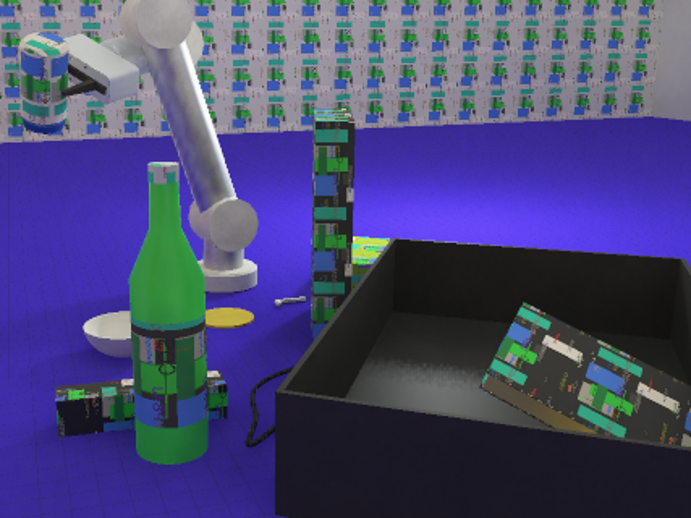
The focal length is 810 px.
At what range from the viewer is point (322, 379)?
852 millimetres

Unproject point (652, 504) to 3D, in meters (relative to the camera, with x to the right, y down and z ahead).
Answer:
(0.229, 0.185, 0.654)

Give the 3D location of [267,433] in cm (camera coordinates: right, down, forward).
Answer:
(-8.5, 18.8, 87.5)

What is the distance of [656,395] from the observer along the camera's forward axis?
2.773 feet

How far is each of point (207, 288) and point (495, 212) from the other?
0.941 metres

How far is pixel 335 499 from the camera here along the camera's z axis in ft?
2.348

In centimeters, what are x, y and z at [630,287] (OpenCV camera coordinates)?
(39.4, 3.9, 120.7)

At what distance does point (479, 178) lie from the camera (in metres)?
2.567

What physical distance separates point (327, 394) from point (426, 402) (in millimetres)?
149

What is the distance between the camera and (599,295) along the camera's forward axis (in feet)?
3.998

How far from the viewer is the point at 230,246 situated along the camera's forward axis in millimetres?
1352

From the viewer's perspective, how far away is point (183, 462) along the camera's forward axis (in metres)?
0.813

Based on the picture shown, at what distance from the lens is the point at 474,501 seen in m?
0.686

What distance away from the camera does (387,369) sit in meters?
1.064

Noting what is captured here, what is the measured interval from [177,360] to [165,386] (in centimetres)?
2.9
